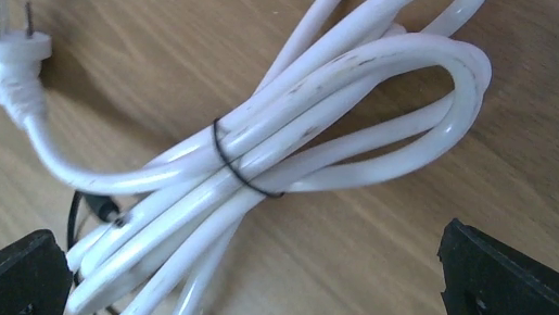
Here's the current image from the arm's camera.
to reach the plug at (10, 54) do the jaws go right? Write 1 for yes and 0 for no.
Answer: 0
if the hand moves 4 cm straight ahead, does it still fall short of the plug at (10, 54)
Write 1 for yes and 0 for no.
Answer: 1
